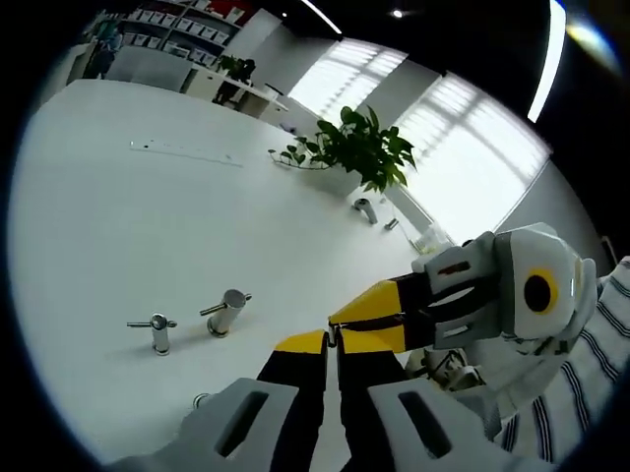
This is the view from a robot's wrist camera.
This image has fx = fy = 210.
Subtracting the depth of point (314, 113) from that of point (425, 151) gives -88 cm.
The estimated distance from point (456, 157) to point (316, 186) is 205 cm.
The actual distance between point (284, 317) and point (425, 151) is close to 247 cm.
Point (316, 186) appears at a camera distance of 72 cm.
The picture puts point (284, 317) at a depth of 26 cm.
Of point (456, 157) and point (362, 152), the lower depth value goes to point (362, 152).
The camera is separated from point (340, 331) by 11 cm.
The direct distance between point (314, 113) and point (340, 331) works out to 358 cm.
